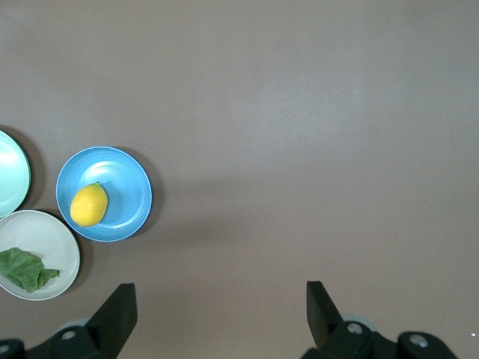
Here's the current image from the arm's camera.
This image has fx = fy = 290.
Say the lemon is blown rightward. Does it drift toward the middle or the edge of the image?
the middle

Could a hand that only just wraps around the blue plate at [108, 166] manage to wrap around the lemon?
yes

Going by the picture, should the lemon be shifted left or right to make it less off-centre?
right

